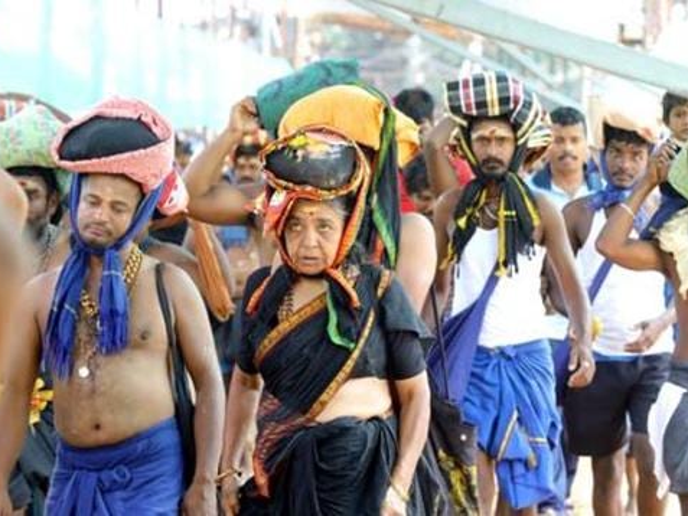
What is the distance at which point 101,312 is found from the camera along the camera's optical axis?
30.5 ft

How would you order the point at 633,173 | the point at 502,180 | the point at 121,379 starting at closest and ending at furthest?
the point at 121,379, the point at 502,180, the point at 633,173

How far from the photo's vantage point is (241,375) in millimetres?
9909

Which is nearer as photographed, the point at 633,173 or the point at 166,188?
the point at 166,188

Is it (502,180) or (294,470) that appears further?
(502,180)

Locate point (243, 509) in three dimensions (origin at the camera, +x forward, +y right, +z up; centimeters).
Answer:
(982, -32, -79)

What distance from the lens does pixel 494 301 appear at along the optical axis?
13088mm

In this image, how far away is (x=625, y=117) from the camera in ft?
50.5

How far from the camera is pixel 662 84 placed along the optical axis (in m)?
13.2

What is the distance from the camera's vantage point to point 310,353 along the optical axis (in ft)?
31.2

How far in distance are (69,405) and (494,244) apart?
404cm

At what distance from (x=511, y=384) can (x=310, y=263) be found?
3.60m

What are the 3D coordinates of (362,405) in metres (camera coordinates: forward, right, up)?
(9.53, 0.06, -0.45)

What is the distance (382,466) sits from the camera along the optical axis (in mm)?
9479

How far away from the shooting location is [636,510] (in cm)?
1600

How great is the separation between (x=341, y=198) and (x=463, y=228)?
11.6 feet

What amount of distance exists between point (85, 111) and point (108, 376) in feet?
2.90

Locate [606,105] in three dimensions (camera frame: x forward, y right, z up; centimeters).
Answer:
(1581, 132, 77)

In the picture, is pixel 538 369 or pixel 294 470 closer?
pixel 294 470

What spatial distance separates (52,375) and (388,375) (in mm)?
1028

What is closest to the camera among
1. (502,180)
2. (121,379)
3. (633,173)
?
(121,379)

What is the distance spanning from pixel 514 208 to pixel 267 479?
3597 millimetres

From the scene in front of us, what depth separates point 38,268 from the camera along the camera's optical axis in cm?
1099
